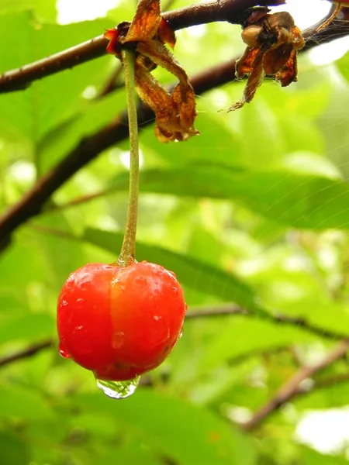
Give the true size of the cherry stem located at (133,163) along its longest axis. Use cm. Format: JSON
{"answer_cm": 2.5}
Determine the length of the withered brown leaf located at (268,53). Use cm. Format: JSON
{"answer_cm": 1.2}
Find the true width of the withered brown leaf located at (268,53). Use cm. Format: JSON
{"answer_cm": 0.7}
I need to know which of the water droplet located at (119,387) and the green leaf located at (182,269) is farther from the camera. Format: JSON
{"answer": "green leaf"}
The red cherry located at (119,318) — how wide is it in reality? Use cm. Format: JSON
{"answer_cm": 1.5}
